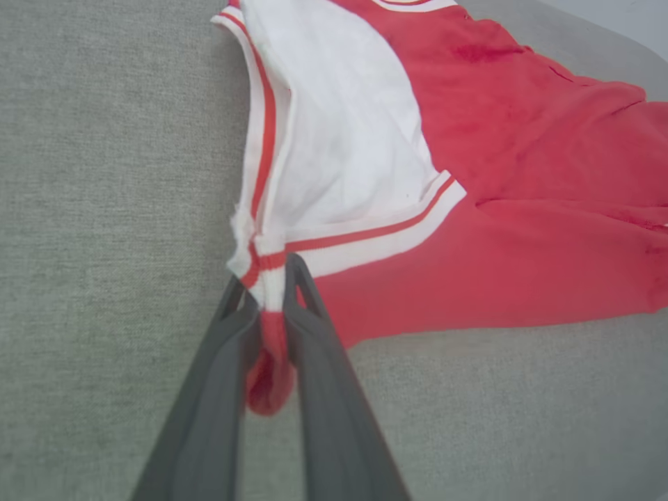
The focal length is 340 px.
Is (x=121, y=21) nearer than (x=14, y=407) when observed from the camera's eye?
No

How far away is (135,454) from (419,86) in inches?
10.33

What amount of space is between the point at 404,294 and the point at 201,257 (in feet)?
0.338

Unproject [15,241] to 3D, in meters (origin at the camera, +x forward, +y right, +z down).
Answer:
(0.122, -0.130, -0.003)

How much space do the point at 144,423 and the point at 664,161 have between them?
45.0 centimetres

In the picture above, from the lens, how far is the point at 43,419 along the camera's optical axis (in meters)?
0.114

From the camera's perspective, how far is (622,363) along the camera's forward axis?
259 mm

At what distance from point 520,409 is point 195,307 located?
0.626 ft

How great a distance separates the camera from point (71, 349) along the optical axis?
0.401ft

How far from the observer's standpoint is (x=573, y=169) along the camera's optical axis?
0.283 metres

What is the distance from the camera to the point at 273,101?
0.436 ft

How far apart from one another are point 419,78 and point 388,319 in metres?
0.170

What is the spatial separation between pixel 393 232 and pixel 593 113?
262 mm

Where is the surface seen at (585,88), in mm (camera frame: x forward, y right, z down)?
(308, 214, -139)

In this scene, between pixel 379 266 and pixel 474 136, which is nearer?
pixel 379 266

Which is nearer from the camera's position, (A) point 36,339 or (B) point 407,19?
(A) point 36,339

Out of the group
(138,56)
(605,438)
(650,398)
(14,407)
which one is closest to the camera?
(14,407)

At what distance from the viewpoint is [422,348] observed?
19.0 centimetres

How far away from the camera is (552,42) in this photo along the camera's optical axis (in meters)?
0.357

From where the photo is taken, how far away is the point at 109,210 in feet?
0.459

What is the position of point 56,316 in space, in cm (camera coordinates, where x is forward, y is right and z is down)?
(12.3, -11.0, 2.7)

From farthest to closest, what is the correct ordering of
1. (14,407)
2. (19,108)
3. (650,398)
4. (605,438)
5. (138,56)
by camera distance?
(650,398) > (605,438) > (138,56) > (19,108) > (14,407)

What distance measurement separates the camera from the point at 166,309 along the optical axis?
14.0cm
